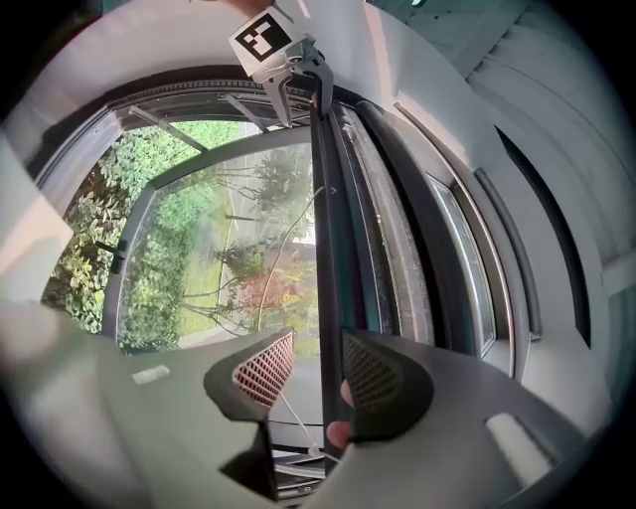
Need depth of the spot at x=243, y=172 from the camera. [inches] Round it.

~15 in.

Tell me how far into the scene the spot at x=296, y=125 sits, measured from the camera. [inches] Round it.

~14 in.

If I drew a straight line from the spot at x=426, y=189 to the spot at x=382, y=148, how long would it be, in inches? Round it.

~4 in.

